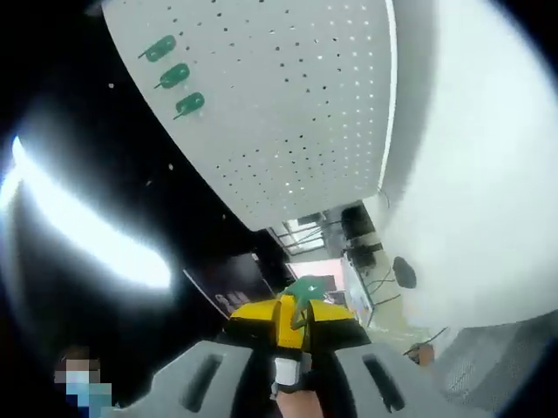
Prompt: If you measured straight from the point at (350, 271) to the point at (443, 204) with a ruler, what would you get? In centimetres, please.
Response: About 52.8cm apart.

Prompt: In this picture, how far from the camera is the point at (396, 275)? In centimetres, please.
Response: 41.9cm or so.

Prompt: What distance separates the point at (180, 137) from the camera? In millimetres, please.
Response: I'd estimate 234mm.

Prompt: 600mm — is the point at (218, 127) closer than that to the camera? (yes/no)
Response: yes

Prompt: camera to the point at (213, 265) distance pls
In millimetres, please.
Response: 636mm.

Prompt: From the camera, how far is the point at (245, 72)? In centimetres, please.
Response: I'd estimate 18.1cm.

